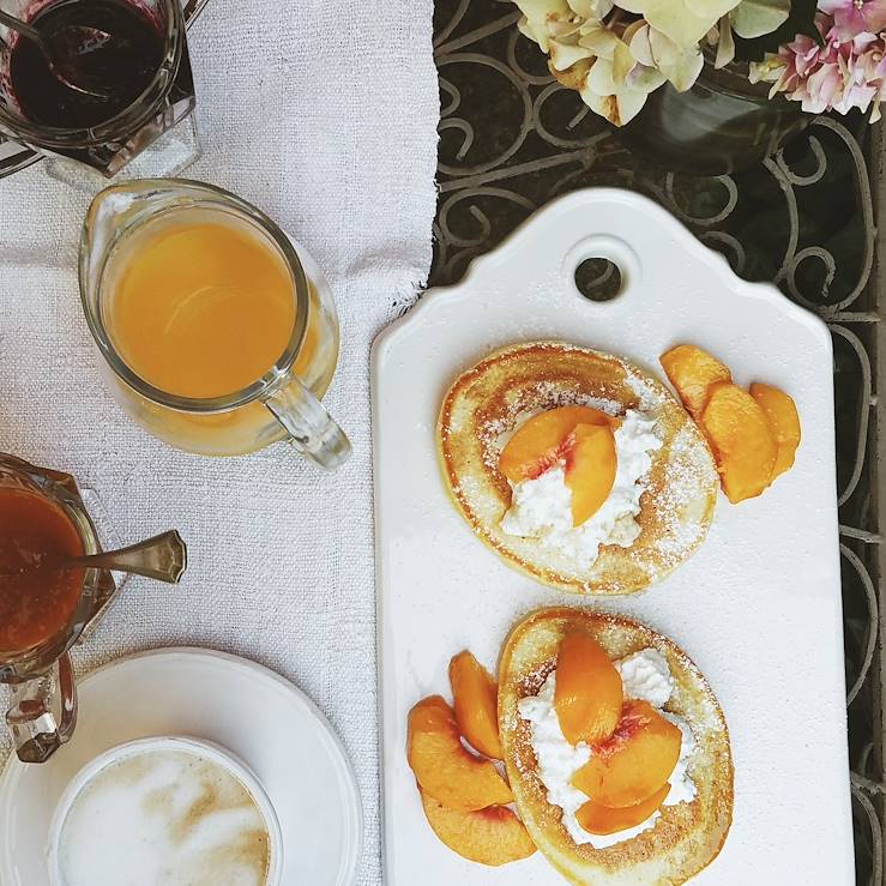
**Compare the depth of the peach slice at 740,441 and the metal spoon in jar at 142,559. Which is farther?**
the peach slice

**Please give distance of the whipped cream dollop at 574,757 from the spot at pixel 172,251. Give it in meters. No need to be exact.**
0.25 metres

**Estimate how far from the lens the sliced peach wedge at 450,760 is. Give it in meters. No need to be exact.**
0.65 metres

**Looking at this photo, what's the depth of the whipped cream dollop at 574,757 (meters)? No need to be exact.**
0.63 metres

